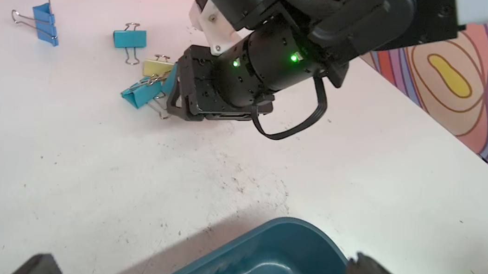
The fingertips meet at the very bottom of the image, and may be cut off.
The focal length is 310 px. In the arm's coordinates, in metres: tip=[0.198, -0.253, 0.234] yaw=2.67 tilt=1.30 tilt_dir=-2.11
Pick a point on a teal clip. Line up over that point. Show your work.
Teal clip: pixel (130, 37)
Spot straight below the gripper: below the image
Gap right in the image ~ -0.066 m
Gap up in the image ~ 0.389 m
Image right, in the arm's axes = (cos(yaw), sin(yaw)) = (cos(2.67), sin(2.67)) = (-0.891, 0.454)
Image up, in the arm's axes = (-sin(yaw), cos(yaw)) = (-0.454, -0.891)
Move = gap right * image right + gap up * image up = -0.066 * (-0.891, 0.454) + 0.389 * (-0.454, -0.891) = (-0.118, -0.377) m
Goal = tip + move = (0.198, -0.253) + (-0.118, -0.377) = (0.080, -0.630) m
Length of the move = sqrt((-0.118)**2 + (-0.377)**2) = 0.395 m
Lined up before moving (within 0.02 m)? 0.395 >= 0.02, so no
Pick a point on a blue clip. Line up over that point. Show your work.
Blue clip: pixel (44, 22)
Spot straight below the gripper: below the image
Gap right in the image ~ -0.187 m
Gap up in the image ~ 0.363 m
Image right, in the arm's axes = (cos(yaw), sin(yaw)) = (cos(2.67), sin(2.67)) = (-0.891, 0.454)
Image up, in the arm's axes = (-sin(yaw), cos(yaw)) = (-0.454, -0.891)
Move = gap right * image right + gap up * image up = -0.187 * (-0.891, 0.454) + 0.363 * (-0.454, -0.891) = (0.002, -0.408) m
Goal = tip + move = (0.198, -0.253) + (0.002, -0.408) = (0.200, -0.661) m
Length of the move = sqrt(0.002**2 + (-0.408)**2) = 0.408 m
Lined up before moving (within 0.02 m)? 0.408 >= 0.02, so no
